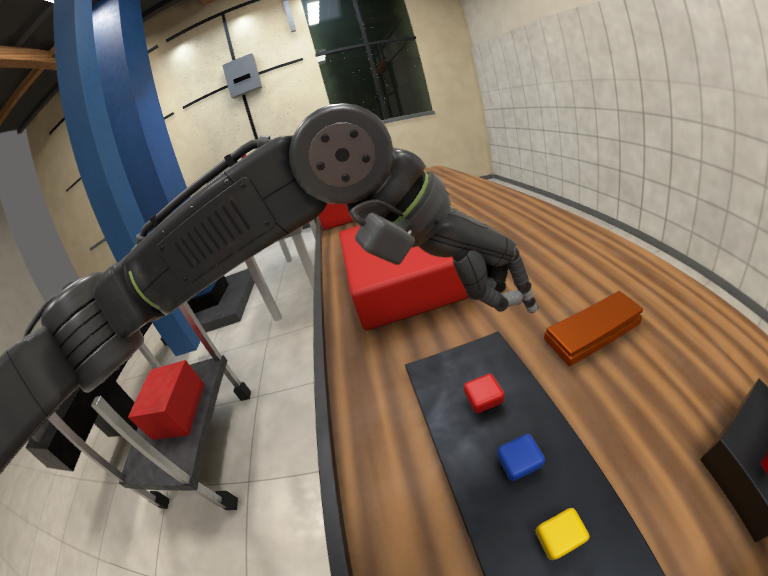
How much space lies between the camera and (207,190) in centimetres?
16.6

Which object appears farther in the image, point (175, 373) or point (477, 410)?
point (175, 373)

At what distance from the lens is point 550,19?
183.5cm

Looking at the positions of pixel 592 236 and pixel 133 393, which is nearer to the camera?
pixel 592 236

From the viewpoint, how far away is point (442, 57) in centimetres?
349.7

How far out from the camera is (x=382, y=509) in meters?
0.264

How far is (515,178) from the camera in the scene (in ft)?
13.115

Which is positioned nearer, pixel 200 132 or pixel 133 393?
pixel 133 393

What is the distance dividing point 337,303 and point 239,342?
1.954 meters

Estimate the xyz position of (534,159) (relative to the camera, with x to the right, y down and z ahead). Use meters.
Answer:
(2.029, -1.732, 3.365)

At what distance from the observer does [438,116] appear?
397.7cm

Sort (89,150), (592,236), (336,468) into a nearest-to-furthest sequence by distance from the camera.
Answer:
(336,468)
(592,236)
(89,150)

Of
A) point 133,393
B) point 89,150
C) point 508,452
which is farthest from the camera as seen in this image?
point 133,393

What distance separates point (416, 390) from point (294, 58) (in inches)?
179.81

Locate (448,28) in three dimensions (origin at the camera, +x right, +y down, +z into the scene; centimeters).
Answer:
(99.9, -401.9, 324.8)

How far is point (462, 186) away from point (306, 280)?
2024 mm

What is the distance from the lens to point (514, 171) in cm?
395.0

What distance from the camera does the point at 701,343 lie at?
0.913ft

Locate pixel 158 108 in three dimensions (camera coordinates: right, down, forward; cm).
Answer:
(-231.0, -183.9, 199.6)

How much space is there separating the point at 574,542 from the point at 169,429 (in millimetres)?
1529

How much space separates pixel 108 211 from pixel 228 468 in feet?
5.716

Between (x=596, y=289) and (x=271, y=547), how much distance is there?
1467 millimetres

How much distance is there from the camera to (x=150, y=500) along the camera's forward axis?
913 mm
